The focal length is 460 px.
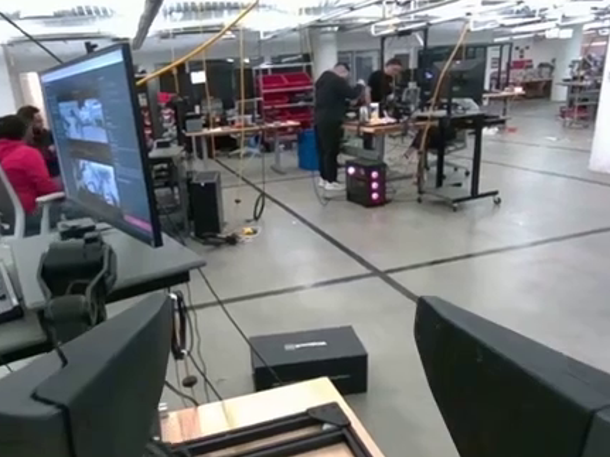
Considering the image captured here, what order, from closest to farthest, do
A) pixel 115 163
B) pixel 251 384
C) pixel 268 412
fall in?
pixel 268 412 → pixel 115 163 → pixel 251 384

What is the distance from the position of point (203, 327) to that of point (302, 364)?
0.99m

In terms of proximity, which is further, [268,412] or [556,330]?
[556,330]

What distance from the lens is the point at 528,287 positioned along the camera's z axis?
3.38m

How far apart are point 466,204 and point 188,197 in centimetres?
300.7

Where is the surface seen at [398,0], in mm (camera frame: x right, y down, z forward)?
(1113, -2772, 5767)

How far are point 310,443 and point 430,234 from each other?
384.2cm

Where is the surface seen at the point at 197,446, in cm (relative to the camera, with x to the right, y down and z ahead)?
(-18.3, 37.0, 75.4)

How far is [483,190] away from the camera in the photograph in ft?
18.18

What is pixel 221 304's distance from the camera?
3.17 metres

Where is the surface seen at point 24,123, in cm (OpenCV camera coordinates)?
(-196.7, -73.8, 300.8)

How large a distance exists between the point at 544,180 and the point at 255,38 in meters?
3.96

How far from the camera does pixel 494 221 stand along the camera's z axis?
4.71m

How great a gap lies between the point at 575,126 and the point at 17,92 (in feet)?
24.03

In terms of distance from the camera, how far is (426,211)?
5087mm

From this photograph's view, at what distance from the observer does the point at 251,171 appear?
659.0cm

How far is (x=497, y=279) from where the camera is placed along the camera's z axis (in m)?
3.51

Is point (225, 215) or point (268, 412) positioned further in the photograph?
point (225, 215)

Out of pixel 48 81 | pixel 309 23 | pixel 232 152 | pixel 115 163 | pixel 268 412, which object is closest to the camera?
pixel 268 412

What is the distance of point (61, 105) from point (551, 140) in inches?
271.22

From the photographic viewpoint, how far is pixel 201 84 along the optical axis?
5.64 metres

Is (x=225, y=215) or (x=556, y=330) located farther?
(x=225, y=215)

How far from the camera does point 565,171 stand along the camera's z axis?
20.592 feet
